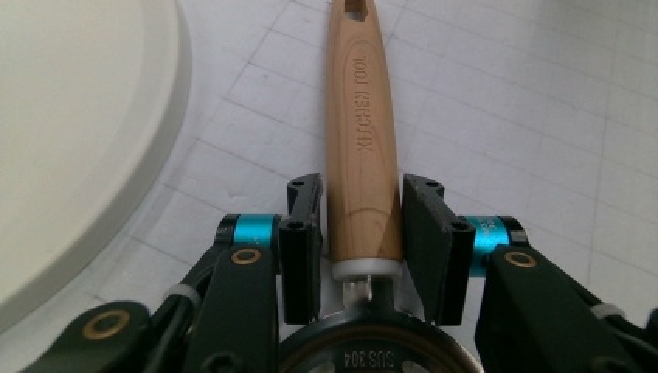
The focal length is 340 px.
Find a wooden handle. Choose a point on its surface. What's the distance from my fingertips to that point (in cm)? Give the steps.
Where the fingertips would meet: at (358, 208), depth ≈ 11.4 cm
Wooden handle: at (362, 156), depth ≈ 9.1 cm
Forward = object depth − fingertip depth = 9.1 − 11.4 = -2.3 cm
Right of the fingertips ≈ -0.1 cm
Down from the fingertips ≈ -1.5 cm
Straight-line distance = √(forward² + right² + down²) = √((-2.3)² + (-0.1)² + (-1.5)²) = 2.7 cm
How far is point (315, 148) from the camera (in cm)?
12.3
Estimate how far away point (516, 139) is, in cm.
13.1
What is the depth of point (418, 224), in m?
0.081
